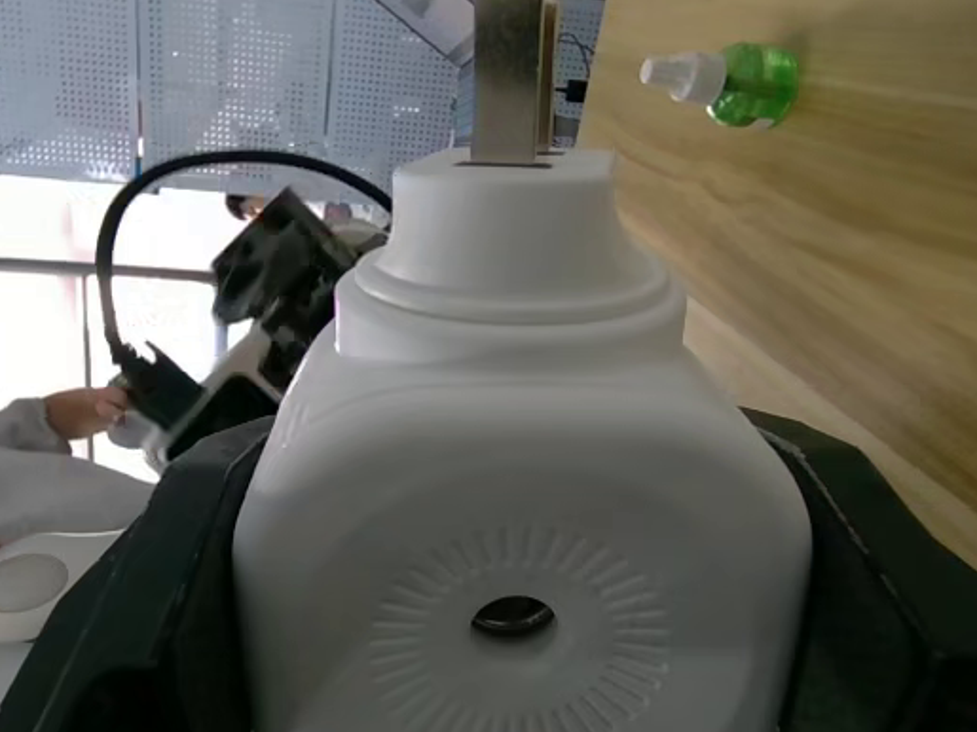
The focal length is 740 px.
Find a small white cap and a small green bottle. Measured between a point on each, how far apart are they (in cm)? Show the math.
Small white cap: pixel (693, 76), depth ≈ 39.1 cm
Small green bottle: pixel (744, 82), depth ≈ 39.4 cm
Offset in the image plane ≈ 2.9 cm
Depth offset = 39.4 - 39.1 = 0.3 cm
Distance = sqrt(offset in the image plane^2 + depth offset^2) = sqrt(2.9^2 + 0.3^2) = 2.9 cm
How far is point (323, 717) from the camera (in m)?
0.075
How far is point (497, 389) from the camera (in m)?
0.067
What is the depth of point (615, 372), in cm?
7.0
